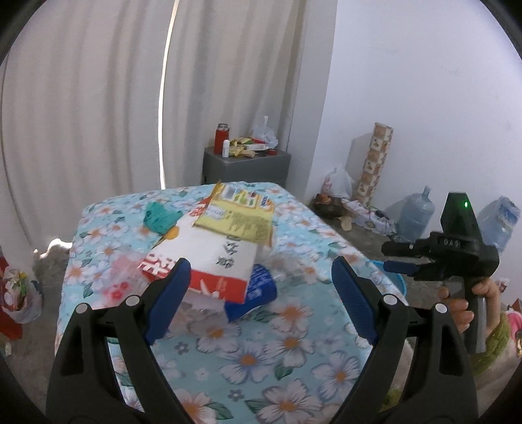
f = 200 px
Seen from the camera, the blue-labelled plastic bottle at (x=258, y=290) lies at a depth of 9.3 in.
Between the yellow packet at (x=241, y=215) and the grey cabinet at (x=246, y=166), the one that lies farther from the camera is the grey cabinet.
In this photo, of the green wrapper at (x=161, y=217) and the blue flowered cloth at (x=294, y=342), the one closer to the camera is the blue flowered cloth.
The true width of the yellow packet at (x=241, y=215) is 3.6 in.
